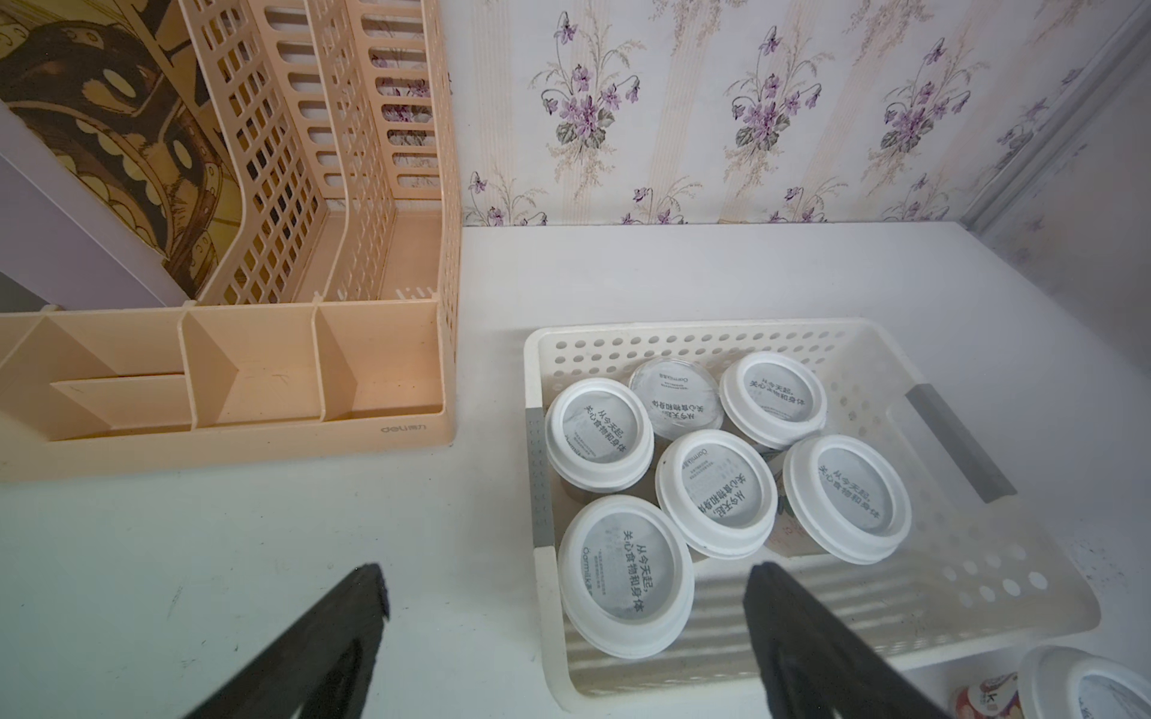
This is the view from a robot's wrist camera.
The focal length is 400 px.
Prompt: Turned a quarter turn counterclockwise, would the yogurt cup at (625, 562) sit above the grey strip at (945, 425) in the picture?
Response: no

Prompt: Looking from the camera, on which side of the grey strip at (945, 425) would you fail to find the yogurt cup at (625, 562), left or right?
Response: right

